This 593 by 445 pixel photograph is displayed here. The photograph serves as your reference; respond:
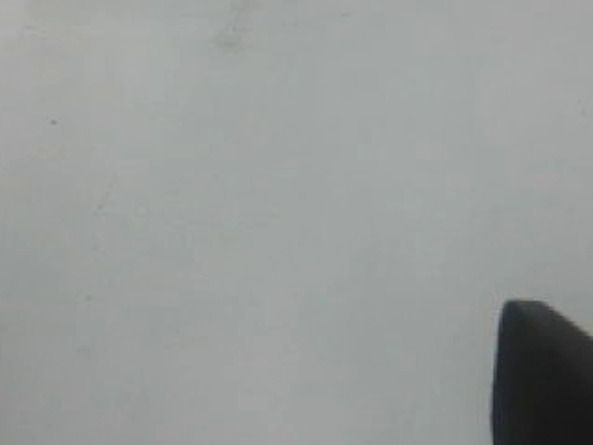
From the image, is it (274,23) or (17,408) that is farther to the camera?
(274,23)

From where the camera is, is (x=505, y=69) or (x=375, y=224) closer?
(x=375, y=224)

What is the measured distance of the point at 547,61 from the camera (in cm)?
48.5

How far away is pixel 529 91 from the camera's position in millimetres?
472

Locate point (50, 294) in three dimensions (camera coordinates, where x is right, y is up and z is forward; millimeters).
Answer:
(-106, -31, 398)

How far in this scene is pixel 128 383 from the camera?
375mm

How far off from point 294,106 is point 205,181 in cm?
6.5

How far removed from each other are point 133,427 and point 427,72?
0.23 meters

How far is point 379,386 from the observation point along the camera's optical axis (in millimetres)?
377

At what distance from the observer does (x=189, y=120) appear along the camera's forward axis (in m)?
0.46

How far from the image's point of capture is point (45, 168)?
43.7cm

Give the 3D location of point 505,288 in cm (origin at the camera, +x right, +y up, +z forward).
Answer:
(8.8, -2.8, 40.5)

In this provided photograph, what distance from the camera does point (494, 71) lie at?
481 mm

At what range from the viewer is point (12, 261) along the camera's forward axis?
407 millimetres

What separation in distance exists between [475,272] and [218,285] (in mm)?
111

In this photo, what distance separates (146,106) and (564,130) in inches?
8.14

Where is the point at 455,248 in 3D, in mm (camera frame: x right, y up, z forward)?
(70, -11, 416)

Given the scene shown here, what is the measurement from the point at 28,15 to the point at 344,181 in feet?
0.68

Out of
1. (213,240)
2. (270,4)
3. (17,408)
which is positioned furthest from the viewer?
(270,4)

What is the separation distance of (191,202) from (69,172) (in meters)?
0.06

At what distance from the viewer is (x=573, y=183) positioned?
1.439ft

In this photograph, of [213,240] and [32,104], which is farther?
[32,104]

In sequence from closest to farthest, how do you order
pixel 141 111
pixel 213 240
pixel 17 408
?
1. pixel 17 408
2. pixel 213 240
3. pixel 141 111
